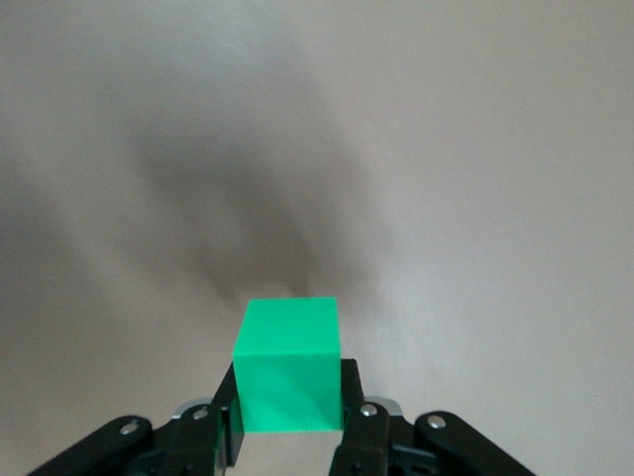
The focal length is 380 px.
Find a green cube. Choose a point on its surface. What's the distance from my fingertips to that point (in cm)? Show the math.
Where the fingertips would meet: pixel (294, 379), depth ≈ 16.4 cm
Green cube: pixel (287, 351), depth ≈ 12.2 cm
Forward = object depth - fingertip depth = 12.2 - 16.4 = -4.2 cm
Right of the fingertips ≈ 0.1 cm
Down from the fingertips ≈ -2.4 cm
Total distance = √(forward² + right² + down²) = √((-4.2)² + 0.1² + (-2.4)²) = 4.8 cm
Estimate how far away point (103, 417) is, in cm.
22.5
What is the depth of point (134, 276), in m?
0.221
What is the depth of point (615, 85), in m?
0.207
